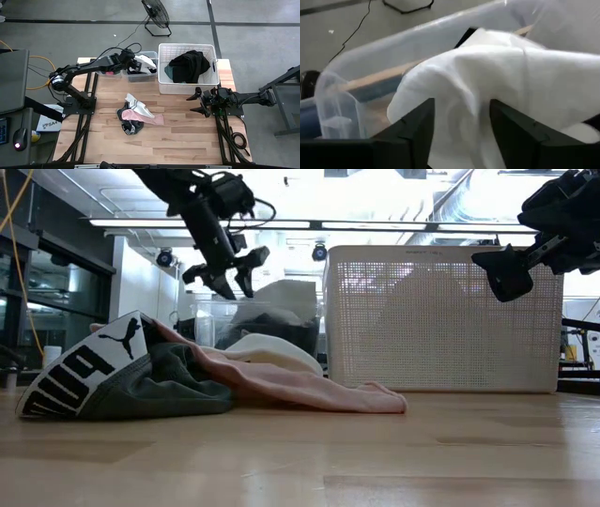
the white cloth at pixel (506, 78) sideways correction ... Right by 1 in.
Hand cam up/down from the gripper axis for the white cloth at pixel (506, 78) ... Up.
